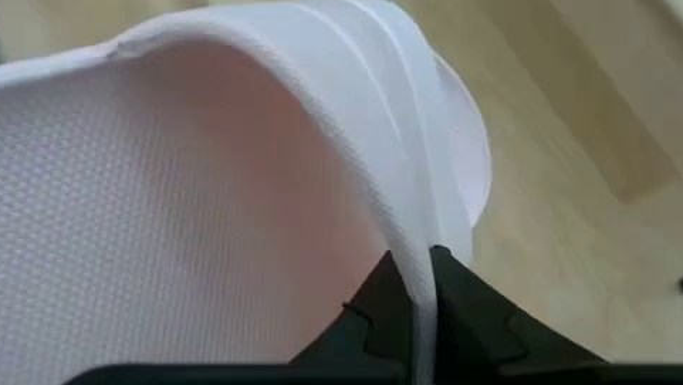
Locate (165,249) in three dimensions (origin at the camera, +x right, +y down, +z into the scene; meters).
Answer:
(-0.043, 0.014, 0.115)

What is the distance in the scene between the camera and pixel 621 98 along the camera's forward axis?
320 millimetres

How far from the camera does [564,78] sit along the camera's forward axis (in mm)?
330

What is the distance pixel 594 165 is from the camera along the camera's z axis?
317 mm

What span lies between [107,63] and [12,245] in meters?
0.042

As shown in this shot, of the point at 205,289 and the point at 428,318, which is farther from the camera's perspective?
the point at 205,289

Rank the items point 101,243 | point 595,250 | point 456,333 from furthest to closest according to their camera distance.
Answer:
point 595,250 > point 101,243 > point 456,333

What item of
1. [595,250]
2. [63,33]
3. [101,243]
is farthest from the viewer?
[63,33]

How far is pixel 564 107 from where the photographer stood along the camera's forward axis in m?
0.327

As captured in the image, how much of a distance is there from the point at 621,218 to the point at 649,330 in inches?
3.02

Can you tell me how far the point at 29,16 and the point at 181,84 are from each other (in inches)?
17.13

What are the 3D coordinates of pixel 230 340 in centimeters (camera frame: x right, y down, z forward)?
(-2.9, 3.9, 12.2)

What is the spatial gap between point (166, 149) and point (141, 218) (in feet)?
0.057

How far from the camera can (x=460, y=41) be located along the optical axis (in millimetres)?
350

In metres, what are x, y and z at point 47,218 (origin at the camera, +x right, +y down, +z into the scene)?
(-0.062, 0.005, 0.100)

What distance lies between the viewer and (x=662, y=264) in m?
0.298

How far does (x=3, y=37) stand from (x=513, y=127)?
45.6cm

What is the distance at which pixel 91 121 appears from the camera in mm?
97

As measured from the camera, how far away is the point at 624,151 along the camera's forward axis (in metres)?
0.314

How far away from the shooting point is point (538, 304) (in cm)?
31.0

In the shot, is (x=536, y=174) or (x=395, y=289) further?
(x=536, y=174)

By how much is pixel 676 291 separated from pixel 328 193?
292 millimetres

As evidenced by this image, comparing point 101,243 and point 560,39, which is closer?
point 101,243
